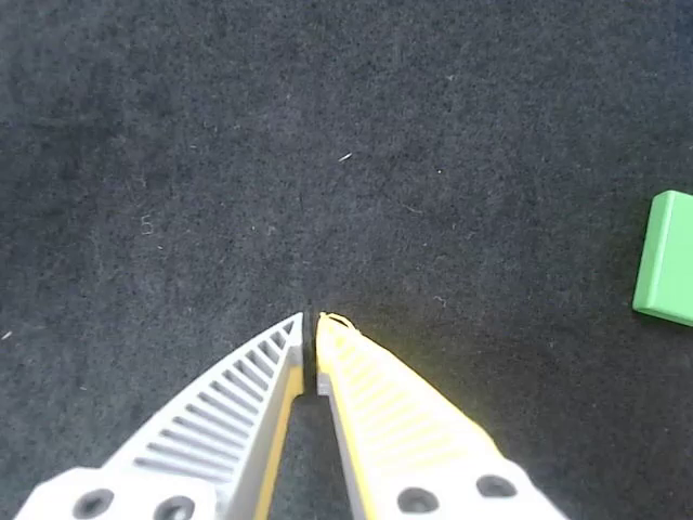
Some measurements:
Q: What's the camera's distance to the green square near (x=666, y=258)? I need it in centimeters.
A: About 13.5 cm.
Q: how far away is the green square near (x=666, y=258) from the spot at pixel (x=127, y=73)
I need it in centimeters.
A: About 16.8 cm.
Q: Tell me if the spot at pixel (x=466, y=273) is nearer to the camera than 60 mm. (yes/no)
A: No.
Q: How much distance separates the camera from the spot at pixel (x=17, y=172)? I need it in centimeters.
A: About 15.3 cm.
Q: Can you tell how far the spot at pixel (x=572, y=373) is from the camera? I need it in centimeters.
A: About 13.7 cm.
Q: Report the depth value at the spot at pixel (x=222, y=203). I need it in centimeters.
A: About 14.9 cm.
